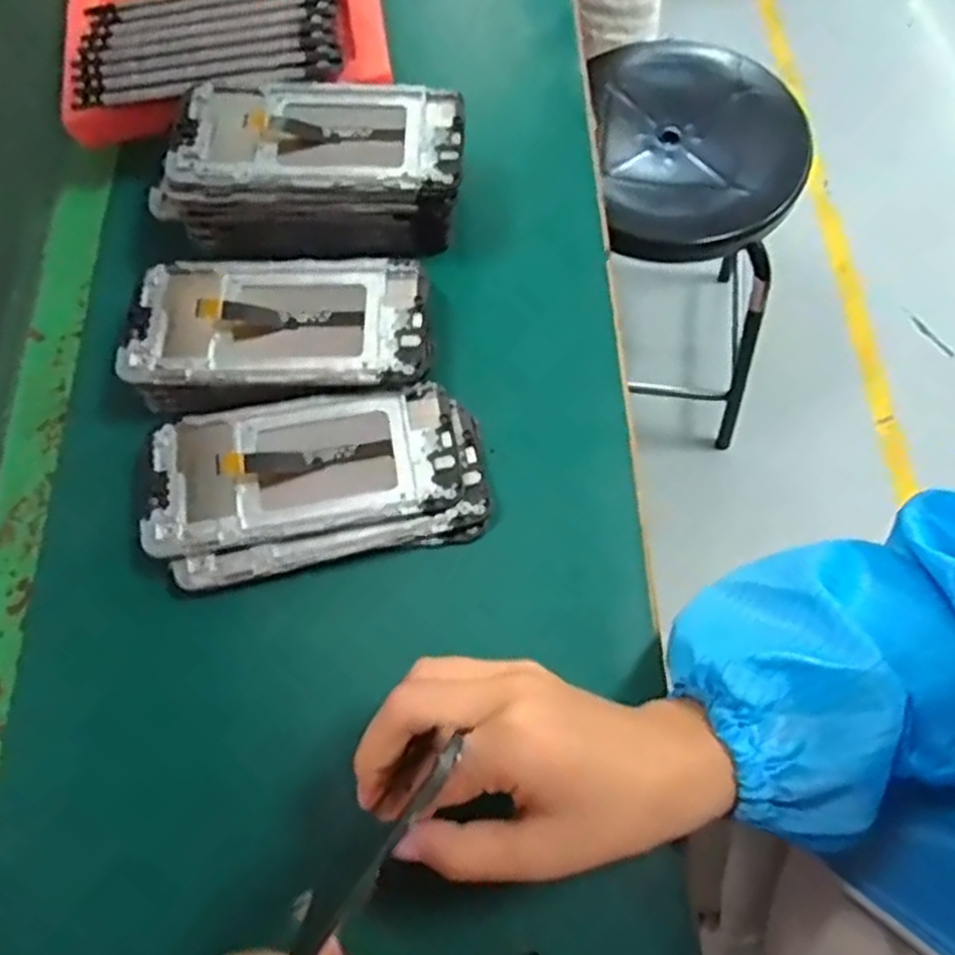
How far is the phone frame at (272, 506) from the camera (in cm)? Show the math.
Opposite edges: (150, 492), (465, 441)
Real size: about 16.1 cm
Size in the image = sqrt((465 - 150)^2 + (492 - 441)^2) = 319 px
Focal length: about 790 px
Depth = focal length * real size / size in the image = 790 * 16.1 / 319 = 39.9 cm
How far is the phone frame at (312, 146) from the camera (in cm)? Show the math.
Opposite edges: (171, 141), (463, 141)
Real size: about 16.2 cm
Size in the image = 463 - 171 = 292 px
Depth = focal length * real size / size in the image = 790 * 16.2 / 292 = 43.8 cm
